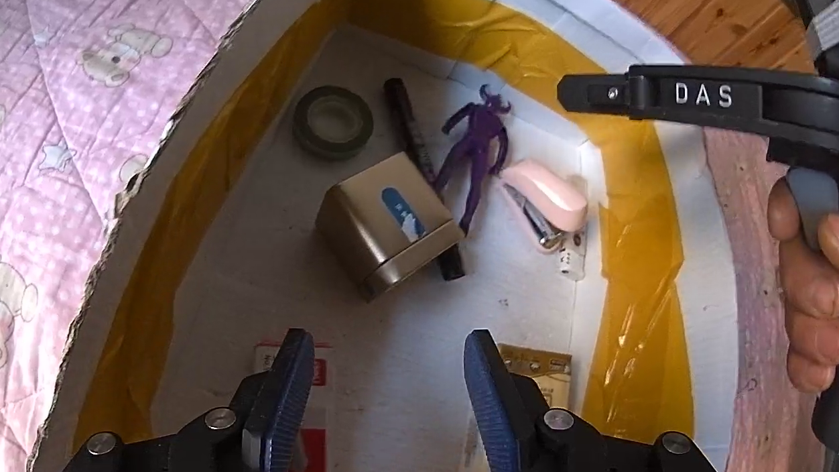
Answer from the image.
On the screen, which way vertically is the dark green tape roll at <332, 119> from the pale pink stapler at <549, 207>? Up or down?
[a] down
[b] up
b

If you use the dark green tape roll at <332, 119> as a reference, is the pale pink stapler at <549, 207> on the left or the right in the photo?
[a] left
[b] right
b

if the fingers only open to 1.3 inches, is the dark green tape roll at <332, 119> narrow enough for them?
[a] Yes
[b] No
b

